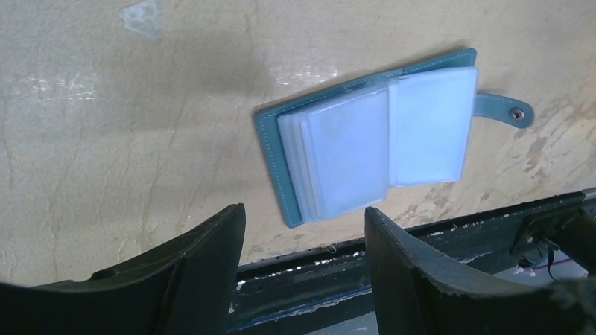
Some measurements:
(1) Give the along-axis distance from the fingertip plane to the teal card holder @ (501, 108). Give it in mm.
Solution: 118 millimetres along the approach axis.
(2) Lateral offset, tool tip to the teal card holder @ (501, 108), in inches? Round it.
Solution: Just about 6 inches right.
